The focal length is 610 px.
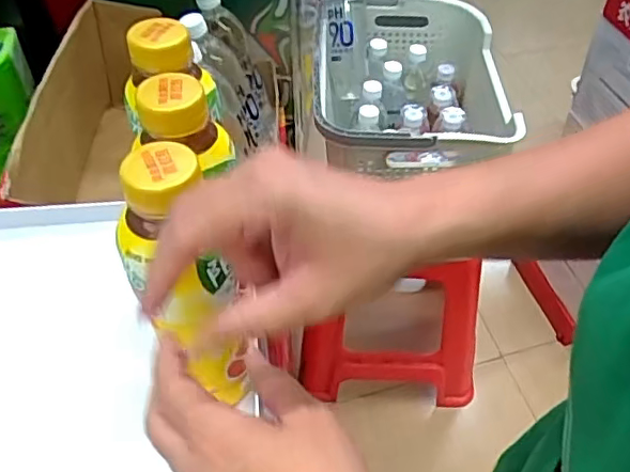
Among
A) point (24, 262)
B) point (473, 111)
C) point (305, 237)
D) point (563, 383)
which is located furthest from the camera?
point (563, 383)

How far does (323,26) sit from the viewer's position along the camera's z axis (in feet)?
3.323

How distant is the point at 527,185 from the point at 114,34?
78.4cm

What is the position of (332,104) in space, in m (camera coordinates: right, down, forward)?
(0.032, -0.233, 1.073)

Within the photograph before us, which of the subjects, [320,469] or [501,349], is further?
[501,349]

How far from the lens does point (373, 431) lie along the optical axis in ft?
4.085

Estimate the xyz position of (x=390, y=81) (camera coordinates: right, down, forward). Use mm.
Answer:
(128, -259, 1009)

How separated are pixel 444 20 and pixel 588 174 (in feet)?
2.682

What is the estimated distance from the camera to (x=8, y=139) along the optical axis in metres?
0.962

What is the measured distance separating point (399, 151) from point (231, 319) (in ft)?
1.906

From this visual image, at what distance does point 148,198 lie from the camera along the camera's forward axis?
318 millimetres

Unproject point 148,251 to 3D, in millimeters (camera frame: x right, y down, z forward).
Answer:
(-88, 8, 337)

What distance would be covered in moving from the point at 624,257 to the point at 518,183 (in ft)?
0.239

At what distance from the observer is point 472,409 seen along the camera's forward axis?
1337 millimetres

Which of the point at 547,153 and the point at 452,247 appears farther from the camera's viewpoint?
the point at 547,153

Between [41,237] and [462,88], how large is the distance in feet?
2.472

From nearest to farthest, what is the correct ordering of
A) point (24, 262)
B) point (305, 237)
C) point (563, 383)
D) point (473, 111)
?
point (305, 237) → point (24, 262) → point (473, 111) → point (563, 383)

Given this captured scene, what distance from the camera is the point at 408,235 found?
0.870 ft

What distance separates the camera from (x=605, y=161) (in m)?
0.310

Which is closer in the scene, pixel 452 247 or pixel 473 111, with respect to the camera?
pixel 452 247

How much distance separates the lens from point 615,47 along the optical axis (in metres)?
1.040

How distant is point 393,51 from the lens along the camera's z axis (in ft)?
3.485

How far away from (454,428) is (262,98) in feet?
2.648
